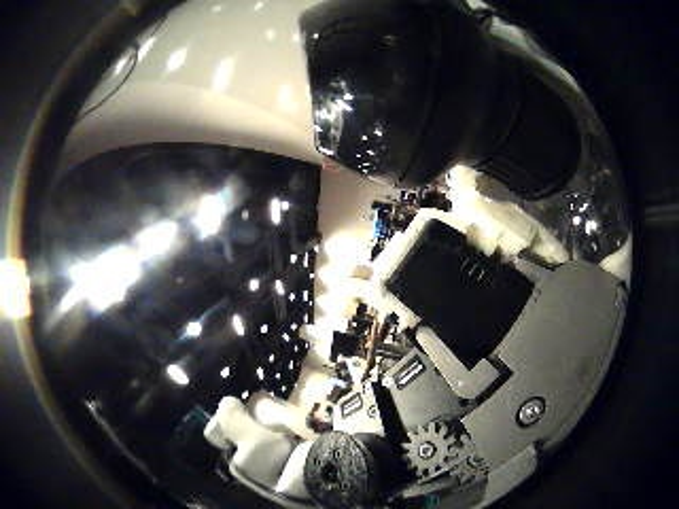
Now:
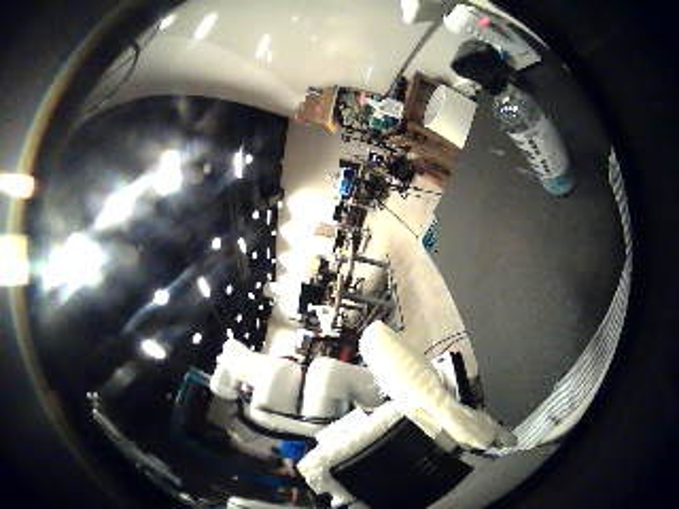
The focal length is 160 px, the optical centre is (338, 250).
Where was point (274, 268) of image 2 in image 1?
[312, 310]
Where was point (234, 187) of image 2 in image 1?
[271, 232]
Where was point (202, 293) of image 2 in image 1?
[236, 331]
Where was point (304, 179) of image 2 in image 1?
[340, 224]
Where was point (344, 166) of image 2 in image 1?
[377, 206]
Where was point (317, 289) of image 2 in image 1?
[350, 338]
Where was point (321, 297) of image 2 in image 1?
[354, 348]
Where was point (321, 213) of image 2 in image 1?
[358, 256]
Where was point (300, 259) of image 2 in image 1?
[338, 302]
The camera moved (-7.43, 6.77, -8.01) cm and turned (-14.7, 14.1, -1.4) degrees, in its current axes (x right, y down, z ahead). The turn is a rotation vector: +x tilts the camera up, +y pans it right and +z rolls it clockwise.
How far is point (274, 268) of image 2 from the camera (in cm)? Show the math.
Same point in image 1: (312, 310)
Lens distortion: small
With the camera's turn undone = (312, 310) rotated by (14.7, -14.1, 1.4) degrees = (271, 268)
Parallax in x = 271 - 274 = -3 px, too small to triangulate
Depth by eye: about 717.1 cm
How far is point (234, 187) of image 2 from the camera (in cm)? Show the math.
Same point in image 1: (271, 232)
Lens distortion: too large to triangulate
Depth by eye: about 349.4 cm
